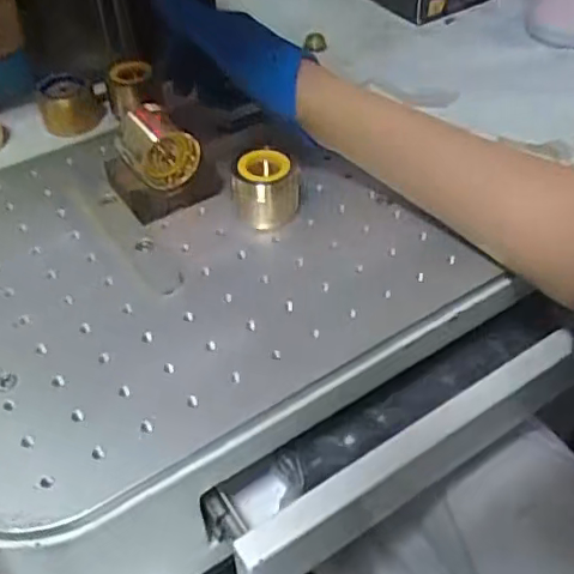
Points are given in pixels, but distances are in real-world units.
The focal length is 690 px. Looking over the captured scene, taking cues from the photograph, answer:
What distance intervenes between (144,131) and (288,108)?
0.308 feet

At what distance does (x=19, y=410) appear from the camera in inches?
13.47

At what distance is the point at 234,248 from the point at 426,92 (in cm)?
21.7

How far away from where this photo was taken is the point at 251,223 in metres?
0.430

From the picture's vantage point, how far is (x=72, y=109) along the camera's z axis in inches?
20.38

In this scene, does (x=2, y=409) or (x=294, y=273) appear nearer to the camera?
(x=2, y=409)

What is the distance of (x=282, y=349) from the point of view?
36.5 cm

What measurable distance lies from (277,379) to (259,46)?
220 mm

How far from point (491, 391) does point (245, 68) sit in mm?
249

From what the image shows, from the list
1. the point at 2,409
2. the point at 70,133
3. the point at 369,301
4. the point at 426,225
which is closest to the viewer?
the point at 2,409

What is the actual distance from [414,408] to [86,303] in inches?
8.04

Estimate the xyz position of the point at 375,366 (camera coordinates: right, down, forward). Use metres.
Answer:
(0.047, 0.042, 0.367)

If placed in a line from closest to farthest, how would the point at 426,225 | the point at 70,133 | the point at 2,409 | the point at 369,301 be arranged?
1. the point at 2,409
2. the point at 369,301
3. the point at 426,225
4. the point at 70,133

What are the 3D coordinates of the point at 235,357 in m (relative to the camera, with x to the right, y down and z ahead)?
(-0.027, 0.037, 0.362)

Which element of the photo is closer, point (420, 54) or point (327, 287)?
point (327, 287)

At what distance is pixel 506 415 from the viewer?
1.348 feet

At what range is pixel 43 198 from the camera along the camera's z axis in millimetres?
455

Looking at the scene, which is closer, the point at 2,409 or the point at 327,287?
the point at 2,409

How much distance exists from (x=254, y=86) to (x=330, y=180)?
0.258ft

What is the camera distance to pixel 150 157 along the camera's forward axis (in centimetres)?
41.4

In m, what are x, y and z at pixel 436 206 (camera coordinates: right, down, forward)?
(0.092, -0.049, 0.421)

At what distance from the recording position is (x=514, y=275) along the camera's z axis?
406 mm

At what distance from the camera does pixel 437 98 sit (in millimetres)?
526
